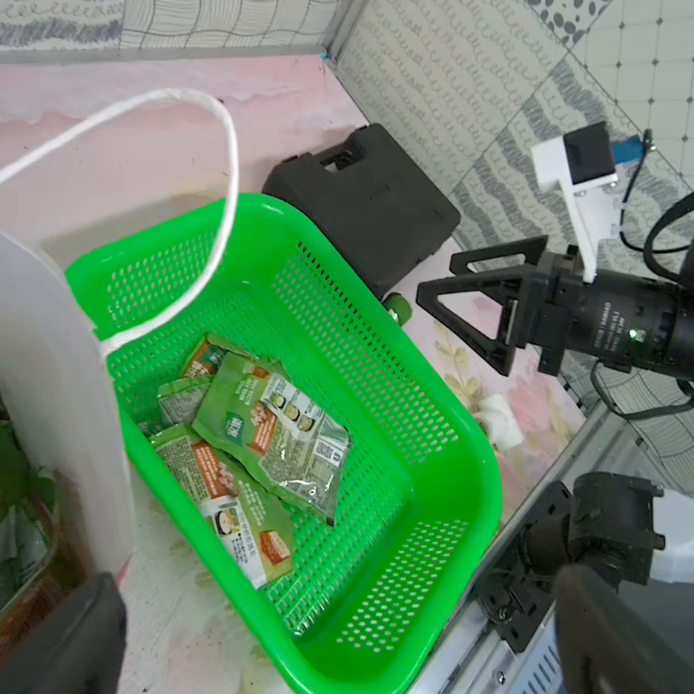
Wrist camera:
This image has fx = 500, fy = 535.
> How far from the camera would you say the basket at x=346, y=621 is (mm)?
Around 424mm
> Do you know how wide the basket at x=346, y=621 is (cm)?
Around 35.3cm
